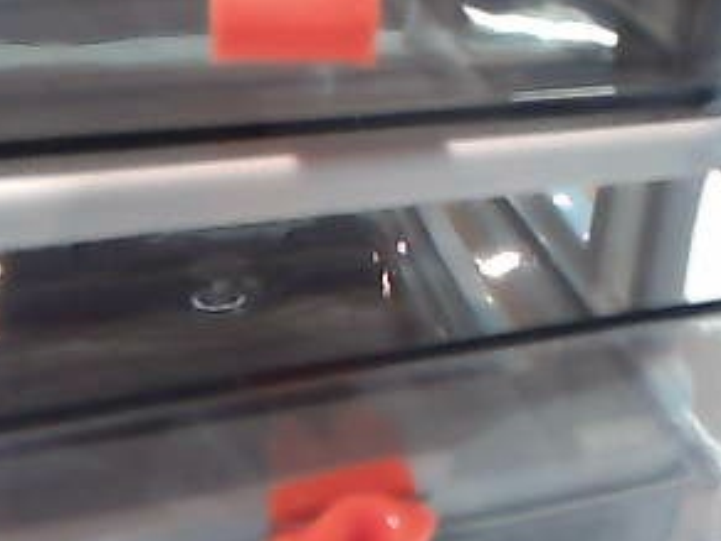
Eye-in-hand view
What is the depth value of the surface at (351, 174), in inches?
It's 4.9 inches away.

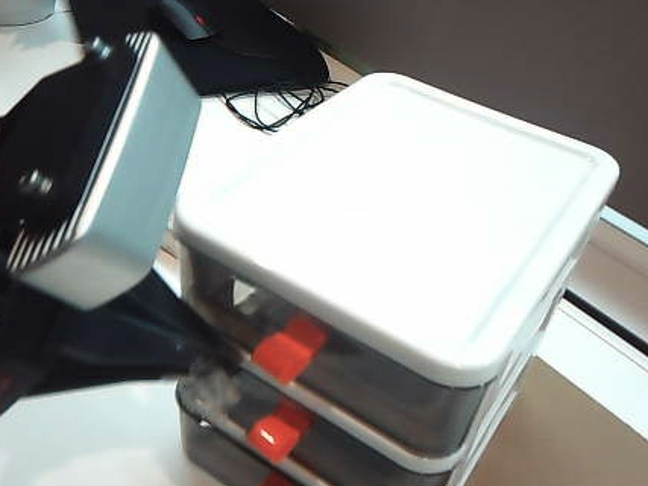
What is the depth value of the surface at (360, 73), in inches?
It's 35.8 inches away.

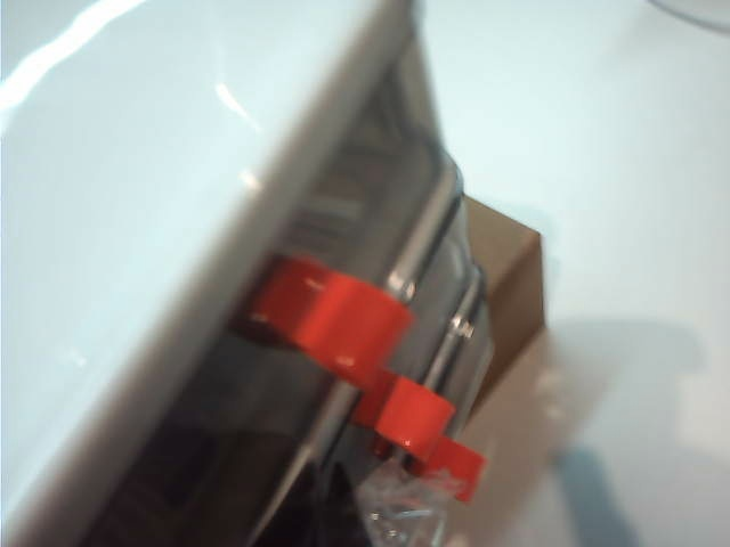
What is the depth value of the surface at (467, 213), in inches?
It's 9.9 inches away.

